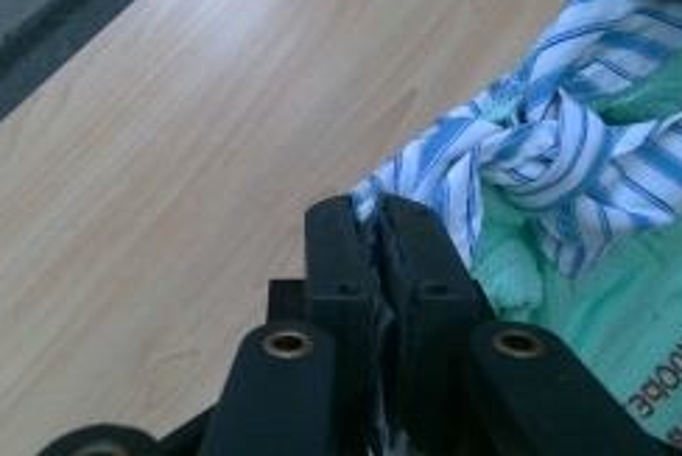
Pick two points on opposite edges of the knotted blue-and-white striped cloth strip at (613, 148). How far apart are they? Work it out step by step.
True span ≈ 4.2 cm
Edge pixels: (526, 56), (677, 214)
Span in pixels = √((677 - 526)² + (214 - 56)²) = 219 px
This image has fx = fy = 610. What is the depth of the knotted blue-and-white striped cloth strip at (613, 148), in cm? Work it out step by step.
Depth = focal length · true span / span in pixels = 610 · 4.2 / 219 = 11.7 cm
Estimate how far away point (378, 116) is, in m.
0.310
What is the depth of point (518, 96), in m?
0.106
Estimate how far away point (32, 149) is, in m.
0.333
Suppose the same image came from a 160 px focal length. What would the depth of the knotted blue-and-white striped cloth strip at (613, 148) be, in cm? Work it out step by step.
Depth = focal length · true span / span in pixels = 160 · 4.2 / 219 = 3.1 cm
